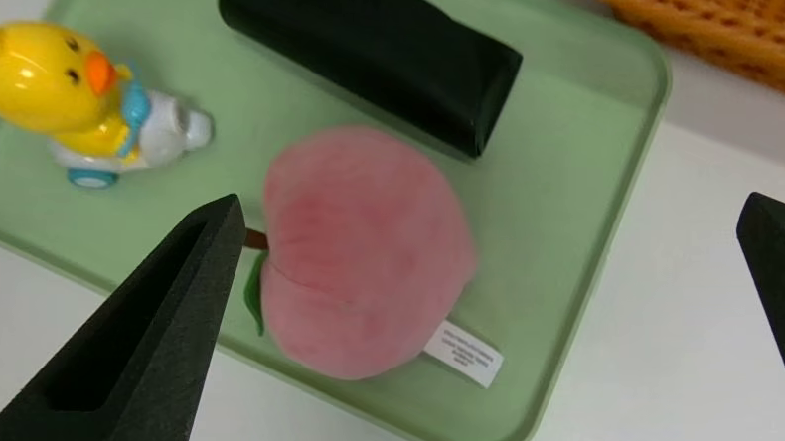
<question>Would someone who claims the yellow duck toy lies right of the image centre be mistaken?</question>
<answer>yes</answer>
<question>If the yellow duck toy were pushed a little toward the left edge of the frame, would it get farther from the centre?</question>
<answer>yes</answer>
